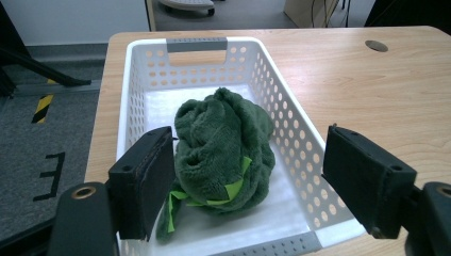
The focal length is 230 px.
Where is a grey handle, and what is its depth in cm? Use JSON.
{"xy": [181, 45], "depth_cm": 29.5}
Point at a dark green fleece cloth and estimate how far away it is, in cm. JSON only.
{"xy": [224, 156], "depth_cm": 17.0}
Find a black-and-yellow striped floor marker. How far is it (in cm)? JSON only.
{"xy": [46, 98], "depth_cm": 110.3}
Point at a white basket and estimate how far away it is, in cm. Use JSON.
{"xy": [302, 221], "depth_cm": 22.9}
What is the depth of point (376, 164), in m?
0.07
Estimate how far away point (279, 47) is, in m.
0.46
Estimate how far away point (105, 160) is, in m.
0.26
